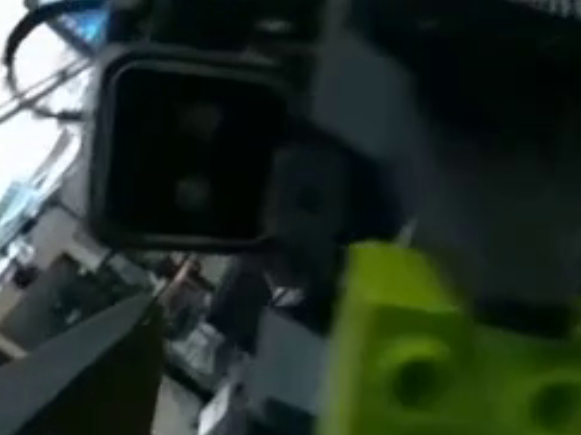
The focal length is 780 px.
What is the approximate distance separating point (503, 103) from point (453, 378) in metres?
0.065

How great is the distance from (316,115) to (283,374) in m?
0.056

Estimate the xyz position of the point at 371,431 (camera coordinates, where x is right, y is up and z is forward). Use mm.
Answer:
(10, -25, 93)

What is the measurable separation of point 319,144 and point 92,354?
9.8 centimetres

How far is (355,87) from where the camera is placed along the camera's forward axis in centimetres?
14.3

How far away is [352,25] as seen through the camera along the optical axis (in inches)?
5.56

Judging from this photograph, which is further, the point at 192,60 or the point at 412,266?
the point at 192,60

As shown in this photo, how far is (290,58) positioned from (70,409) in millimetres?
126

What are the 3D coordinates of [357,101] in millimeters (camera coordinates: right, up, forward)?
(13, 22, 143)

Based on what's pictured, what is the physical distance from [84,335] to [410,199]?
0.054 metres

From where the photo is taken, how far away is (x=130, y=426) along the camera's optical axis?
9.5cm

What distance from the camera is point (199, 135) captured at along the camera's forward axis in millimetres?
183

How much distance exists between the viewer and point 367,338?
0.091 meters

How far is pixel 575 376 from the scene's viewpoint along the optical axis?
89mm

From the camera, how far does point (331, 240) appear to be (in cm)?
17.3

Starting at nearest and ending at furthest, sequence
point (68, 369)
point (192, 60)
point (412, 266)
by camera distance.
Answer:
point (68, 369)
point (412, 266)
point (192, 60)

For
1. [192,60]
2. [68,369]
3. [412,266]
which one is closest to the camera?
[68,369]

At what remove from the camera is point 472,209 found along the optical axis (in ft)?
0.347

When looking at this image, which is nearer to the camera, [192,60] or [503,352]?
[503,352]

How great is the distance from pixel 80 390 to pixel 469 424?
1.75 inches

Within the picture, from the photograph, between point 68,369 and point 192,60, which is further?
point 192,60

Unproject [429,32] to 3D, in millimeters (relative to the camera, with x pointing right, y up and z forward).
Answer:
(25, 33, 136)

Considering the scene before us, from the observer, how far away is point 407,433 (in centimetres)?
9.3
